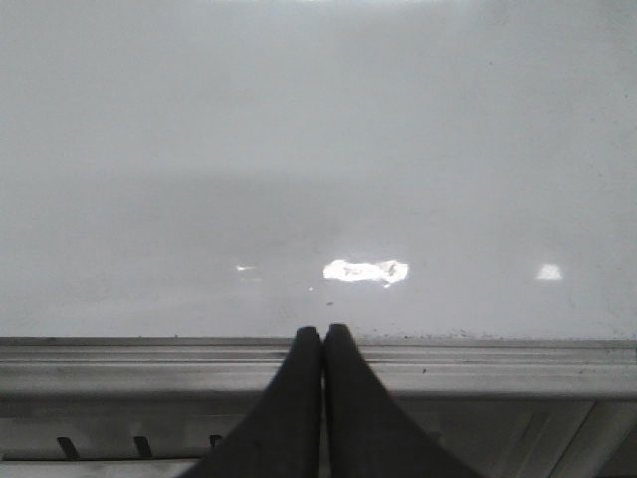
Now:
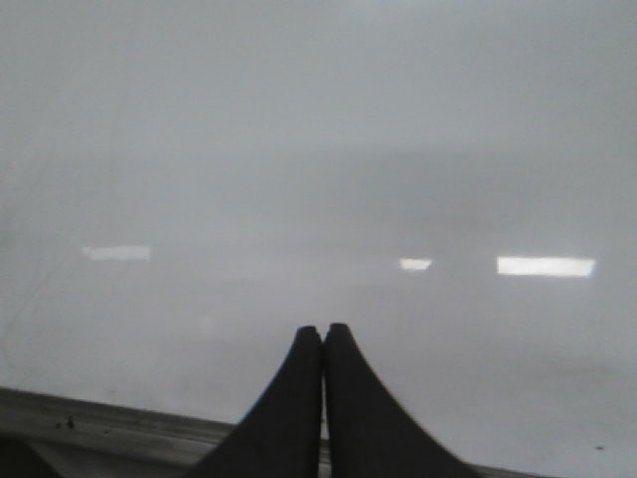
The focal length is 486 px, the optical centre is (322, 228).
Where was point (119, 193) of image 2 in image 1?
out of view
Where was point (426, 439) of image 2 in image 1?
on the gripper
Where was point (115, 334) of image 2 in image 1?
out of view
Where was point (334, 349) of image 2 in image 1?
on the gripper
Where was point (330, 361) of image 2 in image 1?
on the gripper
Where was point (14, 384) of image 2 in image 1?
out of view
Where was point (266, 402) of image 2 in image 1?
on the gripper
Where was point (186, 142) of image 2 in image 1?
out of view
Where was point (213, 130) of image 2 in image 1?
out of view
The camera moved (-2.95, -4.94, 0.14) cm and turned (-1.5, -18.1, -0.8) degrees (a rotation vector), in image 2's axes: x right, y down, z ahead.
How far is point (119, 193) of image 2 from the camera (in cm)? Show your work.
In image 1: out of view, so can't triangulate
Depth ≈ 26.9 cm
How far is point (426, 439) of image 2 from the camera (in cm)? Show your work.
In image 1: it moves with the camera, so can't triangulate
Depth ≈ 6.8 cm
